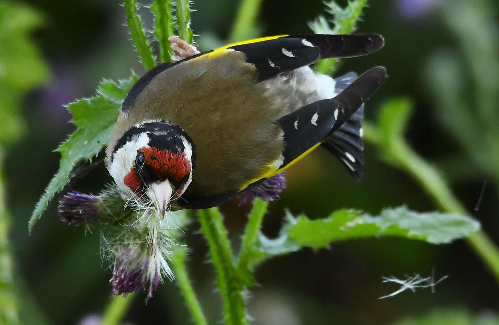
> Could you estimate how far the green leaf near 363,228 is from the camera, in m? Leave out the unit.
0.294
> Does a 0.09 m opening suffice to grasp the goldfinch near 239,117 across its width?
yes
